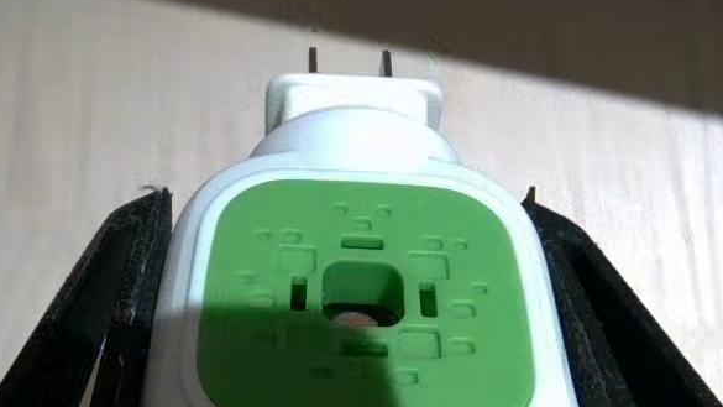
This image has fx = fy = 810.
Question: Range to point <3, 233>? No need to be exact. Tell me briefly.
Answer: Measured from the camera, point <3, 233> is 24 cm away.

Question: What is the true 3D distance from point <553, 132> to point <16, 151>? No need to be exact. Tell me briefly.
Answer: The Euclidean distance from point <553, 132> to point <16, 151> measures 19 cm.

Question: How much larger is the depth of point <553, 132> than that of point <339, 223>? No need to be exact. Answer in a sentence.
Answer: The offset in depth of point <553, 132> relative to point <339, 223> is 22 cm.

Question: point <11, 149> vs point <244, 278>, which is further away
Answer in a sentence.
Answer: When point <11, 149> and point <244, 278> are compared by camera distance, the farther is point <11, 149>.

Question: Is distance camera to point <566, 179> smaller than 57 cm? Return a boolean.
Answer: True

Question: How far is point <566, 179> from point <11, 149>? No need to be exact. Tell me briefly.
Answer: The Euclidean distance from point <566, 179> to point <11, 149> measures 19 cm.

